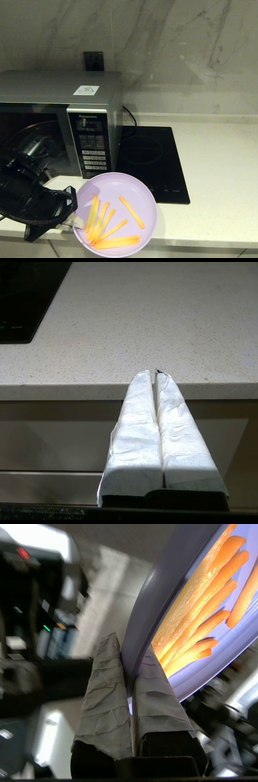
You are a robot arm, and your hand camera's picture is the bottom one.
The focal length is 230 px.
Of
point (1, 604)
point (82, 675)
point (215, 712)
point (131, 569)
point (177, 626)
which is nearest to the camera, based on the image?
point (177, 626)

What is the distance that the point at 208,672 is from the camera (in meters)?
0.241

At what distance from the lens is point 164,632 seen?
0.543ft

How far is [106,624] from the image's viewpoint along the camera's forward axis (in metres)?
1.418

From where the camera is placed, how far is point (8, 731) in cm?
30.0

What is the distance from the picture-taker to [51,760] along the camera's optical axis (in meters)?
0.375

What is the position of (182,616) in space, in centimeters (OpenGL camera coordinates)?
(3.7, 2.5, -16.8)

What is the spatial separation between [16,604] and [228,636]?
772 millimetres

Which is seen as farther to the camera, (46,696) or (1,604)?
(1,604)

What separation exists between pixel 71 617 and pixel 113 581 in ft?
1.533

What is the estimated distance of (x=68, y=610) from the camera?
90.8cm

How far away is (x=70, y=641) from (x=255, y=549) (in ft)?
2.736

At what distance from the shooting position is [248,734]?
53.6 cm

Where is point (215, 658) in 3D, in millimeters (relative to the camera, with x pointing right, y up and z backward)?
(81, -5, -233)

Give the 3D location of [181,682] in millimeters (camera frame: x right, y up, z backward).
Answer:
(50, -28, -234)

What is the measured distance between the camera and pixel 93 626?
4.478ft

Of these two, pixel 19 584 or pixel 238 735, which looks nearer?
pixel 238 735

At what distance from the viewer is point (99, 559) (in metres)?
1.164

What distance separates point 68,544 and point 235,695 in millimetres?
719

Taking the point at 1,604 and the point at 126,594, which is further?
the point at 126,594

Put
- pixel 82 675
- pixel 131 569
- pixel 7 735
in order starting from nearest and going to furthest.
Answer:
1. pixel 7 735
2. pixel 82 675
3. pixel 131 569

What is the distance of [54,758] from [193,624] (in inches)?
12.52

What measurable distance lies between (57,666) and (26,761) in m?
0.175
